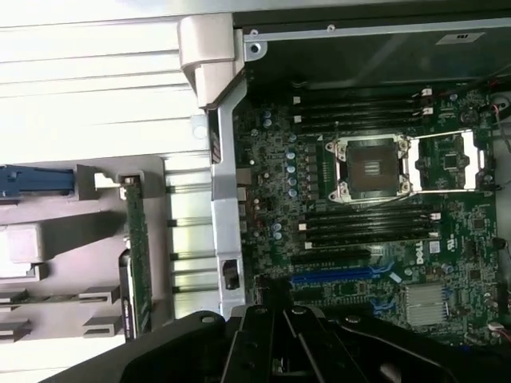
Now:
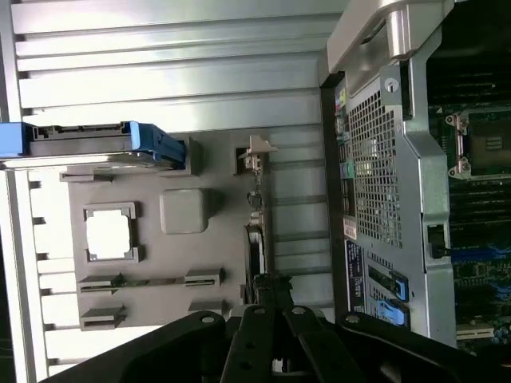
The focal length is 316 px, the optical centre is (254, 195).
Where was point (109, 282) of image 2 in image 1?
[9, 299]
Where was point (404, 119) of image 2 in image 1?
[213, 162]
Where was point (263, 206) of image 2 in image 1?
[131, 231]
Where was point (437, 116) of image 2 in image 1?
[317, 144]
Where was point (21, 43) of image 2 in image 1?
out of view
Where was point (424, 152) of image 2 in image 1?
[219, 194]
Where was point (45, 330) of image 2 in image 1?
out of view
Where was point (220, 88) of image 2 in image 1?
[118, 117]
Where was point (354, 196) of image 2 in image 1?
hidden
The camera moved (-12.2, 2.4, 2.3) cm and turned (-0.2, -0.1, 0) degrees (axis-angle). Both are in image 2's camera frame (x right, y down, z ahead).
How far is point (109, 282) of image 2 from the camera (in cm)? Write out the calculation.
Same point in image 1: (9, 299)
Lens distortion: small
Corrected for the turn = (9, 299) rotated by (0.2, 0.1, 0) degrees = (10, 298)
Parallax in x = 10 - 109 = -99 px
Pixels from centre = 10 - 254 = -244 px
Depth = (focal length × move right - pixels from centre × move ahead) / parallax = (316 × (-12.2) - (-244) × 2.3) / (-99) = (-3855.2 - (-561.2)) / (-99) = -3294 / (-99) = 33.3 cm
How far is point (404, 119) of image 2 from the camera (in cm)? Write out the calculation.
Same point in image 1: (213, 162)
Lens distortion: small
Corrected for the turn = (213, 162) rotated by (0.2, 0.1, 0) degrees = (214, 161)
Parallax in x = 214 - 404 = -190 px
Pixels from centre = 214 - 254 = -40 px
Depth = (focal length × move right - pixels from centre × move ahead) / parallax = (316 × (-12.2) - (-40) × 2.3) / (-190) = (-3855.2 - (-92)) / (-190) = -3763.2 / (-190) = 19.8 cm
